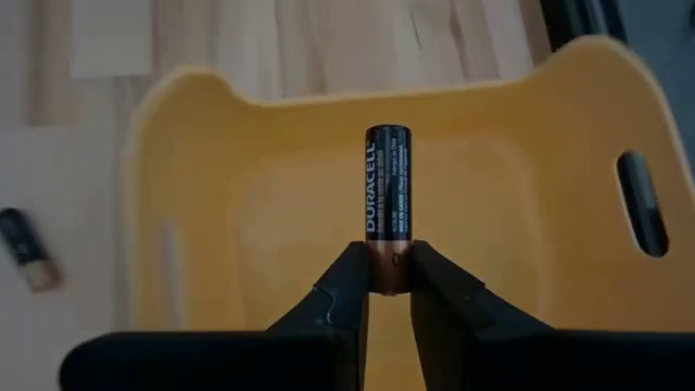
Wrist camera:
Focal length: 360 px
Measured along its longest side, the black Duracell battery at pixel (389, 232) is about 1.8 in.
From the image, the width of the black Duracell battery at pixel (389, 232) is estimated at 0.5 in.
